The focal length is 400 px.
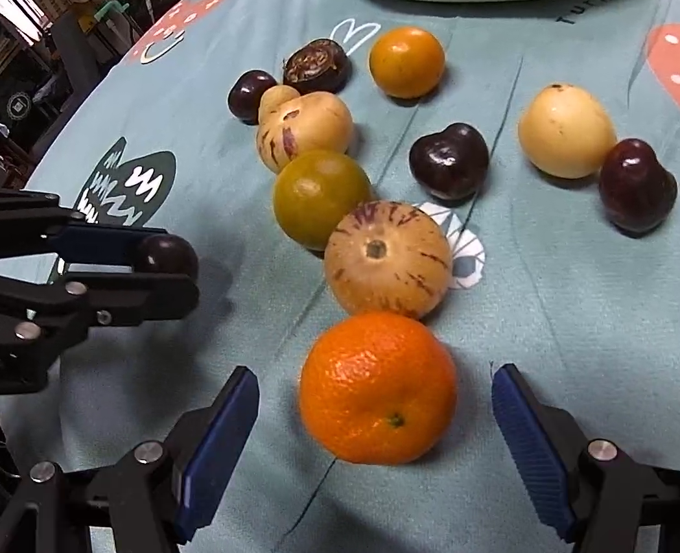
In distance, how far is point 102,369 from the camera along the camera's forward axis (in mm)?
187

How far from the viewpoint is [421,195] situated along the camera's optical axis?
159 millimetres

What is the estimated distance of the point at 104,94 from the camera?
1.270 feet

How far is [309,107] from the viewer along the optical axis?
0.166 metres

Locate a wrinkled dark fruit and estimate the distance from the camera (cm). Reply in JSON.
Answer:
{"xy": [316, 67], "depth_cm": 20.2}

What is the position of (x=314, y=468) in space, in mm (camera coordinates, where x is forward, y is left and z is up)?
(126, 10, -66)

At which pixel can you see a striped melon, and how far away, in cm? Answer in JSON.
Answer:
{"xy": [387, 260], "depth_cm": 11.7}

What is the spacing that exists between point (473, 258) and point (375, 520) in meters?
0.098

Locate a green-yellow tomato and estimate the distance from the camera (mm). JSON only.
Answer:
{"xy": [321, 198], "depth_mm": 141}

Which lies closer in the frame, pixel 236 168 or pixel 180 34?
pixel 236 168

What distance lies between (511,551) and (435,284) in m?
0.088

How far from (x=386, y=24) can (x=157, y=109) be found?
0.201 meters

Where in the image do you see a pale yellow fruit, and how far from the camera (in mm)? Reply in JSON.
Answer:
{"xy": [565, 130], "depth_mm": 114}

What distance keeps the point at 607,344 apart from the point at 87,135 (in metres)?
0.468

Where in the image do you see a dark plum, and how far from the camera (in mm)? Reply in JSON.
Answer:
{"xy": [449, 161], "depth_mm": 139}

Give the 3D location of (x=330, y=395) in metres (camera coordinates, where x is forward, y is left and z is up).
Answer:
(0.099, 0.003, -0.030)

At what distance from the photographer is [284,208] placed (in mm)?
150

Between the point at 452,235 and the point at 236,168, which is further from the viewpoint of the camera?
the point at 236,168

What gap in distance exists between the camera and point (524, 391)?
0.092 m

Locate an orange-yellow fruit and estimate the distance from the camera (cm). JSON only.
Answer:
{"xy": [405, 61], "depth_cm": 16.4}

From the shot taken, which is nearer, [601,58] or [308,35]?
[601,58]

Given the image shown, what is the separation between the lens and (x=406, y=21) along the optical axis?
0.215 m

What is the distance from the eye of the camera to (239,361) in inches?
6.16
